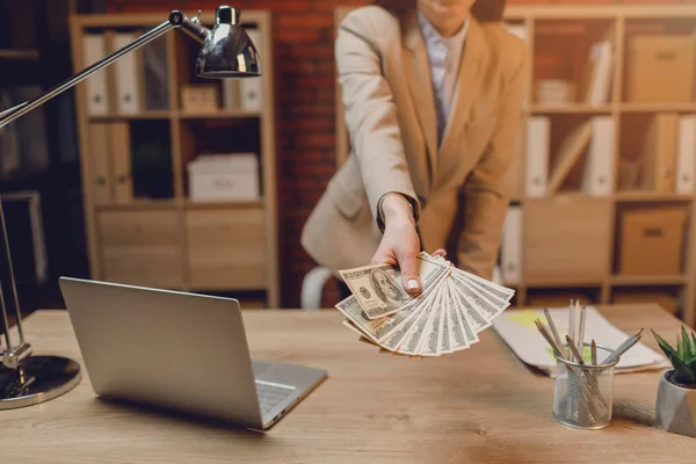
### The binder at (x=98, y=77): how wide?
0.07 m

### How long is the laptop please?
Maybe 0.40 m.

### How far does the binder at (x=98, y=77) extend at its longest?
around 0.27 m

